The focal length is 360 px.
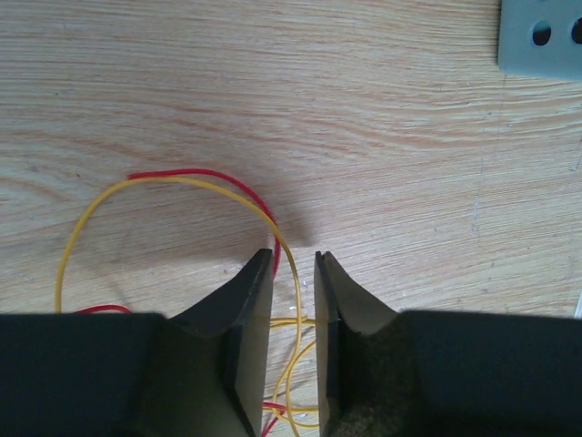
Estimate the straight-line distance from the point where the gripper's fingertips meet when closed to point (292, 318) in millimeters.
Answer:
37

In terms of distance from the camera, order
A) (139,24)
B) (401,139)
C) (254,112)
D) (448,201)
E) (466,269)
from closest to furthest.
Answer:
(139,24), (254,112), (401,139), (448,201), (466,269)

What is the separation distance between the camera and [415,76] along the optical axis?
14.2 cm

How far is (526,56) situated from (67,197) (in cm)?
17.6

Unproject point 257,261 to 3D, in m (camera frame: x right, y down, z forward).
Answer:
(-0.012, 0.015, 0.125)

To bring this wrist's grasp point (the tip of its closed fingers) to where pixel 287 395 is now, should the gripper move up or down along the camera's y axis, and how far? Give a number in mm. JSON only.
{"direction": "down", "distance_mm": 75}

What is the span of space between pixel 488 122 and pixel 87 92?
16.2 cm

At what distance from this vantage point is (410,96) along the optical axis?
0.144m

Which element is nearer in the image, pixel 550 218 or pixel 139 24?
pixel 139 24

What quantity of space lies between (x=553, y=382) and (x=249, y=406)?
8.1 centimetres

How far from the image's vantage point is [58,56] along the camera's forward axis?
4.20 inches

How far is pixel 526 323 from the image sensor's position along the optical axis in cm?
3.4

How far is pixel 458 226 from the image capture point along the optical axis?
0.179 metres

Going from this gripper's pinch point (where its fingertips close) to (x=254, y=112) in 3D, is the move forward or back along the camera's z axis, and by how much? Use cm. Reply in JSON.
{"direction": "back", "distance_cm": 2.0}

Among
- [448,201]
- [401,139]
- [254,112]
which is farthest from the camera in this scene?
[448,201]

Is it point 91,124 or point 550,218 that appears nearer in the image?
point 91,124

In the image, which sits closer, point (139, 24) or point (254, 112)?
point (139, 24)

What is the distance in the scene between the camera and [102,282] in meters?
0.138

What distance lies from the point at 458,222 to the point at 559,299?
114 millimetres

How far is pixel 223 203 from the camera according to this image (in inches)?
5.49

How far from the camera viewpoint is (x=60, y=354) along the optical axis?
0.032m

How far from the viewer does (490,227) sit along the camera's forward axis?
0.609ft

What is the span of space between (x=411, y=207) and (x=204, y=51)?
0.361ft

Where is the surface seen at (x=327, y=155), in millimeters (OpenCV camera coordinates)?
(15, -26, 144)

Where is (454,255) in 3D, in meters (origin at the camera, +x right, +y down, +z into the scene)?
(0.085, 0.019, 0.186)

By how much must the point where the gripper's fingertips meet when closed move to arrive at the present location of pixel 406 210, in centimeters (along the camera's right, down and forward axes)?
(6.0, -2.2, 1.6)

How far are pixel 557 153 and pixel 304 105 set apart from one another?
0.139 metres
